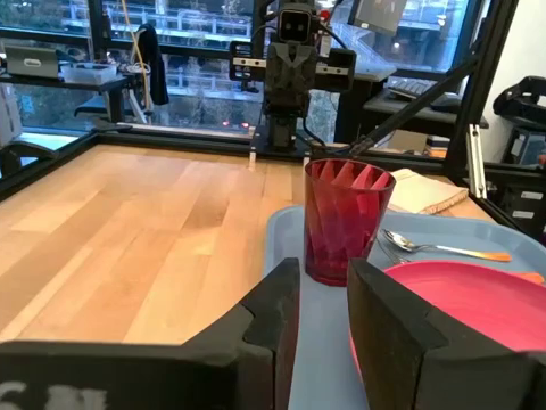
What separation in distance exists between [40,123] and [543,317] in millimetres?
3836

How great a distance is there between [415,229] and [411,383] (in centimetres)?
48.1

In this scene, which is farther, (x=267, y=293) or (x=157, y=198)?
(x=157, y=198)

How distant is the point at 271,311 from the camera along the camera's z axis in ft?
0.23

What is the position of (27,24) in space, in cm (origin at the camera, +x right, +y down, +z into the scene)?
(-207.0, -152.5, 317.7)

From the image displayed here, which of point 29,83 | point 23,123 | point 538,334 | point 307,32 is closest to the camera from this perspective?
point 538,334

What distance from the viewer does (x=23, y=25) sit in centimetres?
318.1

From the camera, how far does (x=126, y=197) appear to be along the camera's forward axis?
1.769ft

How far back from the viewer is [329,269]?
37.3 cm

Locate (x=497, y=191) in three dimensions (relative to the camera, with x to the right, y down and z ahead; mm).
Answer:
(482, -28, 765)

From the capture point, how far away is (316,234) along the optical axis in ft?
1.21

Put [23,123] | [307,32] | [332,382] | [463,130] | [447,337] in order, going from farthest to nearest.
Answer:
[23,123], [463,130], [307,32], [332,382], [447,337]

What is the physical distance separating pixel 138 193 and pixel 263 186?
0.20 meters

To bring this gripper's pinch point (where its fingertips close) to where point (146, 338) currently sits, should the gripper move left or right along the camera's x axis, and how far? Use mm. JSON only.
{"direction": "left", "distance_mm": 118}

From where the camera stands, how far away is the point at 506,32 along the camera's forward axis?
635 mm

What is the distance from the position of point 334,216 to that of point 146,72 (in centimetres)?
242.0

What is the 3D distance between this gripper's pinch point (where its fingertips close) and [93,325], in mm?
273

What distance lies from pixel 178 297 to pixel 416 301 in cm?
31.2

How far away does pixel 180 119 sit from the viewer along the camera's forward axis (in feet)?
11.19

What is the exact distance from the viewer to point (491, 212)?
0.60 meters

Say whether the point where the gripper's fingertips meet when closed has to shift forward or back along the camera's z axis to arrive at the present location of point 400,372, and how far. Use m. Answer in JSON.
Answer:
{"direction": "back", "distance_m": 0.044}

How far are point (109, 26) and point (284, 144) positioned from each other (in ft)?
10.49

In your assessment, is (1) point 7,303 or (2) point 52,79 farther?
(2) point 52,79

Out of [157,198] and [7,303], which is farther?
[157,198]

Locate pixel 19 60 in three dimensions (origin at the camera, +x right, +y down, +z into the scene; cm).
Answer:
(-121.0, -68.9, 179.9)

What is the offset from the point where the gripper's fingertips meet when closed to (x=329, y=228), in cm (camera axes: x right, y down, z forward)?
(4.0, 0.3, 24.7)

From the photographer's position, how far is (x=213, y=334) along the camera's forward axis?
63 mm
